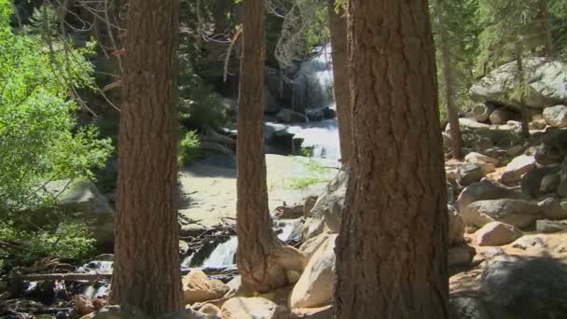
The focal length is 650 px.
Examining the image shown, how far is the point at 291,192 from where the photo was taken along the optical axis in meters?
17.3

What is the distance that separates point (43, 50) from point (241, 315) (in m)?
7.17

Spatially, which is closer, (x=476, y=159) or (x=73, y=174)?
(x=73, y=174)

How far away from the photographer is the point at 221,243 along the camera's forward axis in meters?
13.7

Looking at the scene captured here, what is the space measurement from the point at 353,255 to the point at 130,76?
10.8ft

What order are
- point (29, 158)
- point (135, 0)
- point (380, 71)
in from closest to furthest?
point (380, 71)
point (135, 0)
point (29, 158)

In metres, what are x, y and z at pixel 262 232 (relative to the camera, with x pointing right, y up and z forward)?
(-0.27, -0.95, 8.44)

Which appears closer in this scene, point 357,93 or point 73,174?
point 357,93

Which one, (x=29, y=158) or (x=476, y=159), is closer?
(x=29, y=158)

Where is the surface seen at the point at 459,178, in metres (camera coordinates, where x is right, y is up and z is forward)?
(3.91, -0.43, 14.52)

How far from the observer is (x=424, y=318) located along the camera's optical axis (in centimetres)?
358

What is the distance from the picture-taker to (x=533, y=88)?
18641 mm

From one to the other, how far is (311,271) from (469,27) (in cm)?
1366

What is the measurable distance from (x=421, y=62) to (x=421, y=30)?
0.18 metres

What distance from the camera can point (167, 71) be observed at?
20.3 feet

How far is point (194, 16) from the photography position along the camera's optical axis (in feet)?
80.3

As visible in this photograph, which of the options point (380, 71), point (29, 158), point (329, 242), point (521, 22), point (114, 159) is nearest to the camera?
point (380, 71)

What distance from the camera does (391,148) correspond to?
361 centimetres

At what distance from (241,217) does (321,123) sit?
63.8 ft

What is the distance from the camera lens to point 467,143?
19.4m

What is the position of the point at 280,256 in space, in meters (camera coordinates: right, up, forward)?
(-0.04, -1.27, 8.52)

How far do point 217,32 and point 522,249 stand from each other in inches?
921

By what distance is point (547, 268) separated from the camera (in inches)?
176
